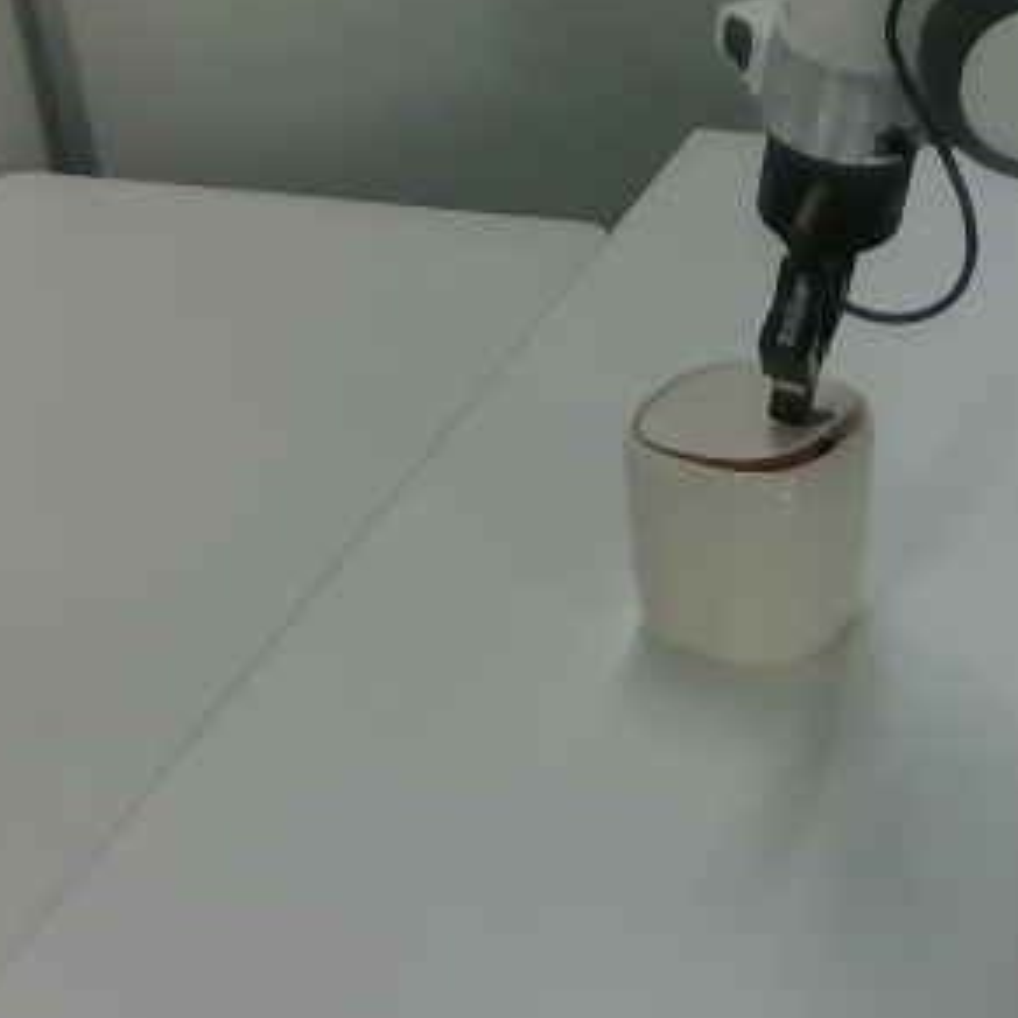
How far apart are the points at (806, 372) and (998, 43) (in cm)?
26.2
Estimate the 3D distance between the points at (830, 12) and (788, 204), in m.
0.11
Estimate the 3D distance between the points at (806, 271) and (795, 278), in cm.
0.8
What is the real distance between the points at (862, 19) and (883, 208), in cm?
10.8
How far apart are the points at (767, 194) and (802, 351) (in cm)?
8.0
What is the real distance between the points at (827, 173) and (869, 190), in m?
0.03
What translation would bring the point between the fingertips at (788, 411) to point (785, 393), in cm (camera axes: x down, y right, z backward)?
-0.6, -0.5, 2.5
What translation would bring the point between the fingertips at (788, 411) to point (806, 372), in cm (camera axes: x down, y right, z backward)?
-0.9, 0.1, 7.5
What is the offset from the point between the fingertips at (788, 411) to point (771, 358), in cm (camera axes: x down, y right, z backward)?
-1.6, -1.7, 8.0
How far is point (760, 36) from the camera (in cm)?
103.4
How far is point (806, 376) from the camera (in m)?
1.12
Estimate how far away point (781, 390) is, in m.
1.16
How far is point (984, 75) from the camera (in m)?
0.88
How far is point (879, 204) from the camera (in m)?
1.05
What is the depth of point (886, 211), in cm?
105.7
